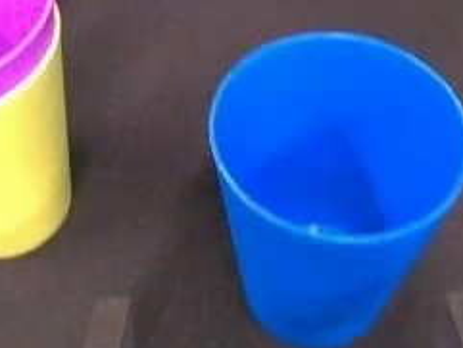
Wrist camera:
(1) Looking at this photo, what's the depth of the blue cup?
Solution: Depth: 227 mm.
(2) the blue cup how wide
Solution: About 60 mm, judging by the image.
